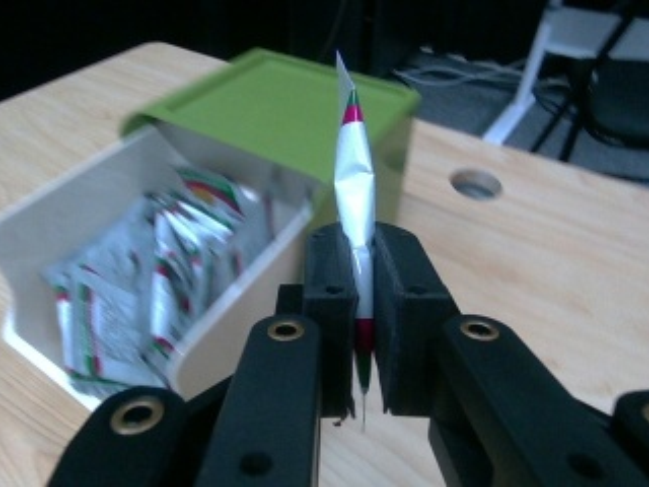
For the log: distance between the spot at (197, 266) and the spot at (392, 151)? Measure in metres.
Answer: about 0.142 m
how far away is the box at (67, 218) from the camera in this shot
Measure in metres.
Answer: about 0.248 m
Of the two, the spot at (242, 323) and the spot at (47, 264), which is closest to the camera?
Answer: the spot at (242, 323)
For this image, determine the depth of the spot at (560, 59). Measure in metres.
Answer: about 1.880 m
